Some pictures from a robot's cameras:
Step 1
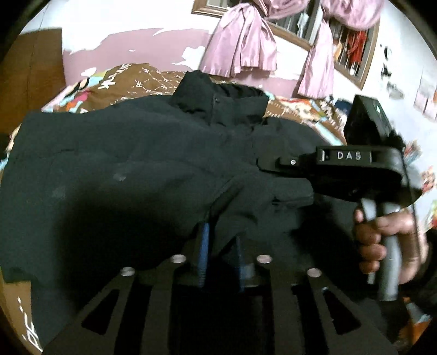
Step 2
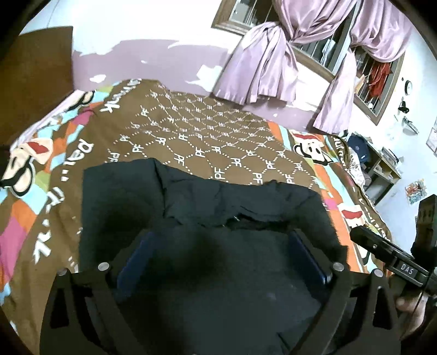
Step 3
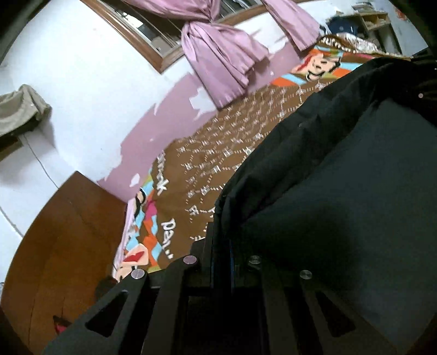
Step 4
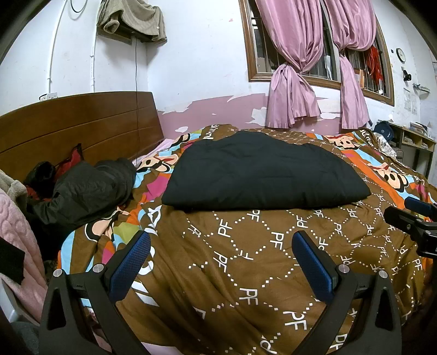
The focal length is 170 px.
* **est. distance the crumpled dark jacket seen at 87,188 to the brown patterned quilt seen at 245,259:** 16.4 inches
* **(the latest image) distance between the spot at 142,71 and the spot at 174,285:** 63.5 inches
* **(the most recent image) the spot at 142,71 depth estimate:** 44.6 inches
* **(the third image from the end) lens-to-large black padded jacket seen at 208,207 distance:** 10.9 inches
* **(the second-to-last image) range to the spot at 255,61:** 31.2 inches
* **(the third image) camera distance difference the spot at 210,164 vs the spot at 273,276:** 18.8 inches
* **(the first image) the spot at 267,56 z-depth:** 32.0 inches
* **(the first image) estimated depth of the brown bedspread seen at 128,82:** 20.1 inches
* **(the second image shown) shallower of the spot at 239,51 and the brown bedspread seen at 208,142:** the brown bedspread seen at 208,142
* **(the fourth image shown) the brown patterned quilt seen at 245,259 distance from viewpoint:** 10.2 inches
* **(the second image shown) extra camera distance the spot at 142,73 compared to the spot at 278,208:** 15.9 inches
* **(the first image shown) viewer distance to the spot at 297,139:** 13.1 inches
